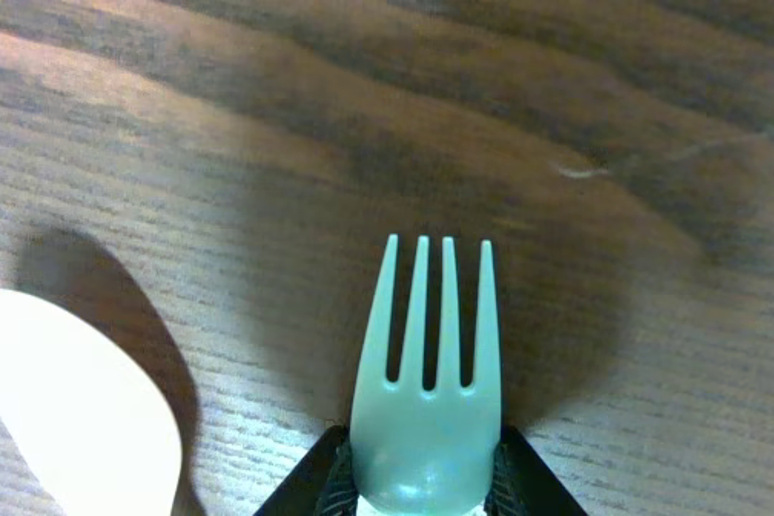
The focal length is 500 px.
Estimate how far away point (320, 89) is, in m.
0.08
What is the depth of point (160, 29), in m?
0.08
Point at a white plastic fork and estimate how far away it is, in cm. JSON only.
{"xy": [423, 430], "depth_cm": 8.4}
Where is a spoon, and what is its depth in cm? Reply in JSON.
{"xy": [79, 401], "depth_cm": 8.9}
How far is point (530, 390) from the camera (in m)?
0.09
